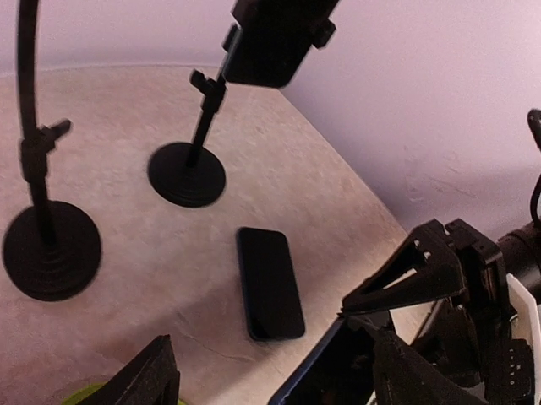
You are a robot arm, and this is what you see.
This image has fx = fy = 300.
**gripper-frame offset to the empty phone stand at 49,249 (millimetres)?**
217 millimetres to the left, 56 millimetres down and 128 millimetres forward

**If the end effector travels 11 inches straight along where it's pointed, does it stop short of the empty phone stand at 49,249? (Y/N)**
N

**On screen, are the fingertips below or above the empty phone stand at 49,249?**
below

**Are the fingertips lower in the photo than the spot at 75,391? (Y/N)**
N

